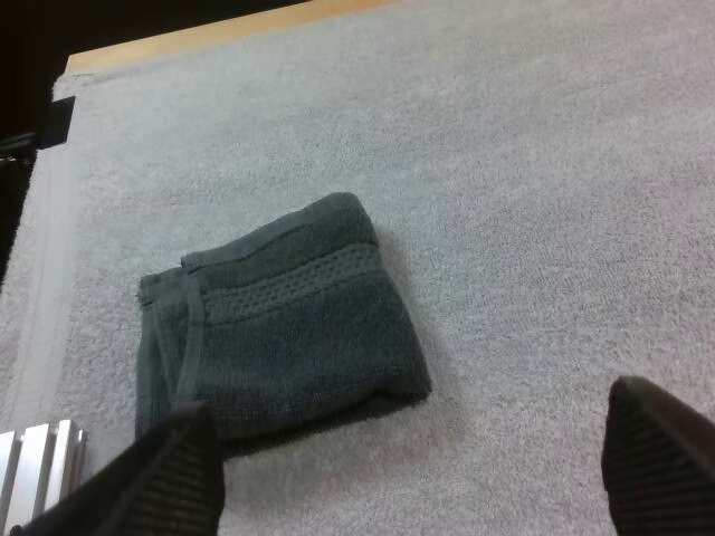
viewer distance to the folded towel at (274, 328) (inches) ... 13.3
more remote of point (508, 35) and point (24, 431) ... point (508, 35)
measured depth of point (675, 197) (inches) ... 15.5
